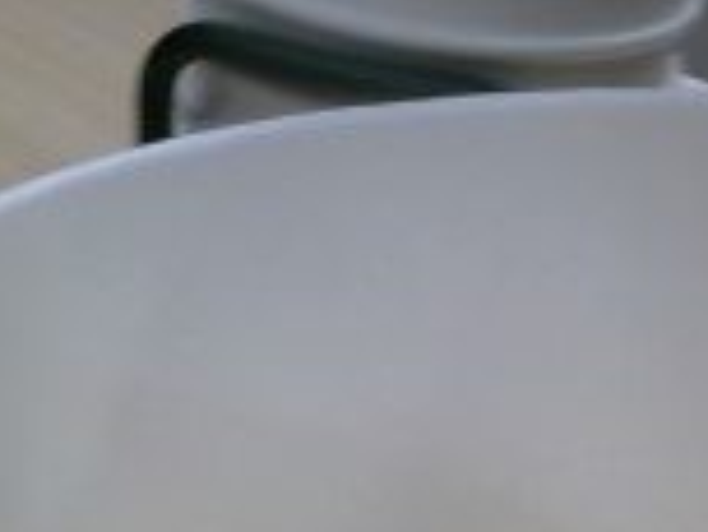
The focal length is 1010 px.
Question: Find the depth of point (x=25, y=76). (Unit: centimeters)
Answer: 43.6

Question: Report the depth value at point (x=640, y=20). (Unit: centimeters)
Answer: 14.6

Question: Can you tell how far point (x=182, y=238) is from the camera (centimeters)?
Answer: 10.2

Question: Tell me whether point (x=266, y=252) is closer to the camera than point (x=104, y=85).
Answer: yes

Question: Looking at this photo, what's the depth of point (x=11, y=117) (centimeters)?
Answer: 40.0

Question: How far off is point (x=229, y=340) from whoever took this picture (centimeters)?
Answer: 10.2

